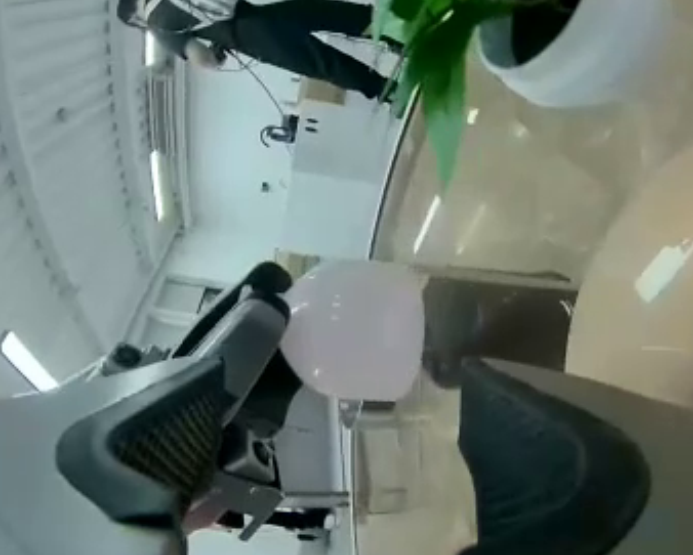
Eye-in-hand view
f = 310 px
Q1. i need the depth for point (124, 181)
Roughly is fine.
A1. 364 centimeters

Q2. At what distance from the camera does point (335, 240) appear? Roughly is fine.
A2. 223 centimeters

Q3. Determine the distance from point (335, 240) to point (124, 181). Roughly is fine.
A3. 349 centimeters

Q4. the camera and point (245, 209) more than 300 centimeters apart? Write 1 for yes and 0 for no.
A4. 1

